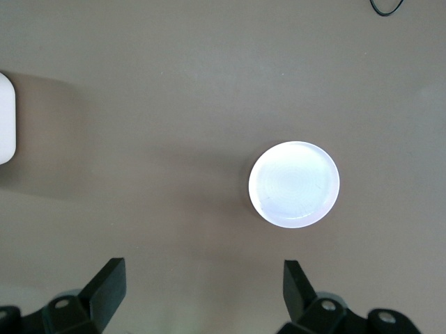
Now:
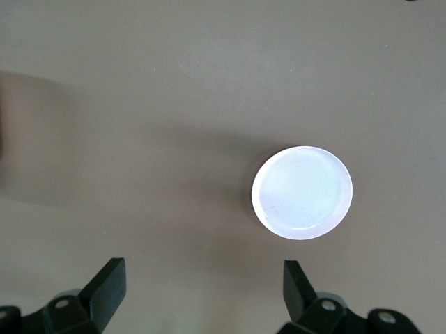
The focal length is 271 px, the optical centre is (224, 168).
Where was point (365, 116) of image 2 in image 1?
[349, 115]
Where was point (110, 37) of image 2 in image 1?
[122, 44]
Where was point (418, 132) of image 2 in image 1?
[395, 129]
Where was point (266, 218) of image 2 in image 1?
[262, 208]
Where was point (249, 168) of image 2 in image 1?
[246, 162]
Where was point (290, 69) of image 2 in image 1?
[283, 74]
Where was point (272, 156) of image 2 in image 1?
[267, 151]
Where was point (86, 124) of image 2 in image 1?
[97, 122]
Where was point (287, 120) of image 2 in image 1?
[280, 118]
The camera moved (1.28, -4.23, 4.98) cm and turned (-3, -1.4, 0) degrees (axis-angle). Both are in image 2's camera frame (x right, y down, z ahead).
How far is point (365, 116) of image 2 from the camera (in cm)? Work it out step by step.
Same point in image 1: (349, 115)
Lens distortion: small
Corrected for the turn = (349, 115) rotated by (3, 1.4, 0) degrees = (359, 99)
Disparity in y = 99 - 116 = -17 px
Pixels from centre = 99 - 168 = -69 px
Depth = (focal length * move down - pixels from centre * move ahead) / disparity = (271 * (-4.23) - (-69) * 4.98) / (-17) = (-1146.33 - (-343.62)) / (-17) = -802.71 / (-17) = 47.2 cm
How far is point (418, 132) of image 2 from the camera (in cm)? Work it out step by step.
Same point in image 1: (395, 129)
Lens distortion: small
Corrected for the turn = (395, 129) rotated by (3, 1.4, 0) degrees = (406, 114)
Disparity in y = 114 - 132 = -18 px
Pixels from centre = 114 - 168 = -54 px
Depth = (focal length * move down - pixels from centre * move ahead) / disparity = (271 * (-4.23) - (-54) * 4.98) / (-18) = (-1146.33 - (-268.92)) / (-18) = -877.41 / (-18) = 48.7 cm
